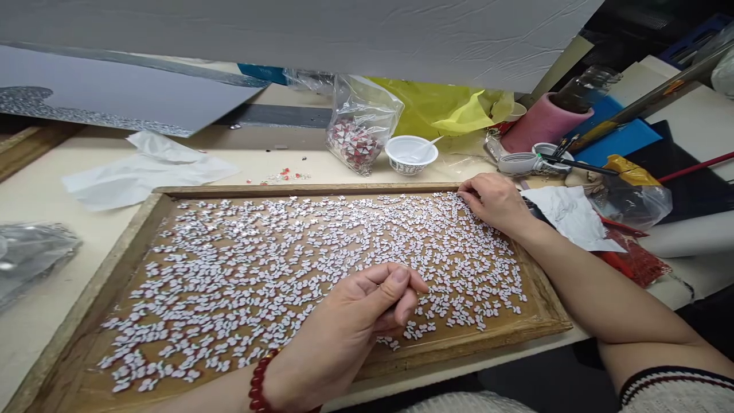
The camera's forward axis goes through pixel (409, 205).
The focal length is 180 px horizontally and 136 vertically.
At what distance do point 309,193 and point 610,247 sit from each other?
1.507ft

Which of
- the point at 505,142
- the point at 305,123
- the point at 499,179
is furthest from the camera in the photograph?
the point at 505,142

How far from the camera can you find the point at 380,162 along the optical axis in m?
0.33

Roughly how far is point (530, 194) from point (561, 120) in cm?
18.5

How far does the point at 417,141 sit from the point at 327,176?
0.17 m

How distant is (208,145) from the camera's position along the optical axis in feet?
0.97

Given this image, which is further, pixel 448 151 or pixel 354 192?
pixel 448 151

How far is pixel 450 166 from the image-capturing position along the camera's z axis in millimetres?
356

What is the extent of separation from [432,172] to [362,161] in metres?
0.13

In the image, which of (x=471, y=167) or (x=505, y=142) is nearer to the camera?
(x=471, y=167)

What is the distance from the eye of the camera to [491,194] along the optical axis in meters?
0.24

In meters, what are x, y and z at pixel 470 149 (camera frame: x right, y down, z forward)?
(0.134, -0.162, 0.398)

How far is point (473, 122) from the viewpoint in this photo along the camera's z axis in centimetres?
26.1

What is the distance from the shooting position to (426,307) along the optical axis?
213mm

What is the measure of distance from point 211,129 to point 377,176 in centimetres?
30.5

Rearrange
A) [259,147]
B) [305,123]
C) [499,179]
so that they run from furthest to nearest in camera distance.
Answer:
[305,123] > [259,147] > [499,179]

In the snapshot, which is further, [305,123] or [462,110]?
[305,123]

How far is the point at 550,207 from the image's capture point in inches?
11.54

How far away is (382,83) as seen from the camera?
0.32 m

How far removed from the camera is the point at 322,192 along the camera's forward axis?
0.861 ft

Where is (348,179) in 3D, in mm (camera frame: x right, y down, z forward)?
(-100, -58, 301)

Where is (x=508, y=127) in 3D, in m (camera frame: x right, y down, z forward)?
(0.220, -0.229, 0.401)

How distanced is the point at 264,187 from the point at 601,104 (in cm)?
59.2
